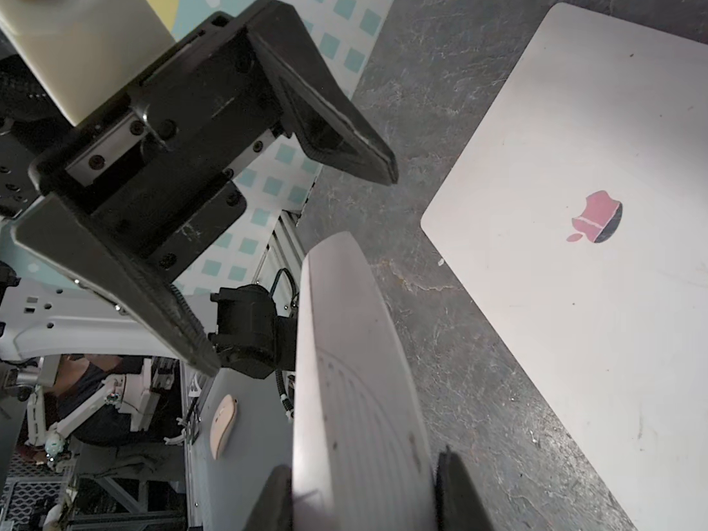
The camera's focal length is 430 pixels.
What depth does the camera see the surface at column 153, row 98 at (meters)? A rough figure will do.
Estimated at 0.16 m.
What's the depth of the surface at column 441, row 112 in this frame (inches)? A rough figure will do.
18 in.
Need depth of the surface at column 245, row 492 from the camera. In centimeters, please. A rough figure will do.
Approximately 69 cm.
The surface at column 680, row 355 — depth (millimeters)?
Looks like 241 mm.
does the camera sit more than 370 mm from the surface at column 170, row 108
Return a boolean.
false
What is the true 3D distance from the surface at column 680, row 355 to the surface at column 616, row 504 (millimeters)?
Just about 89 mm.
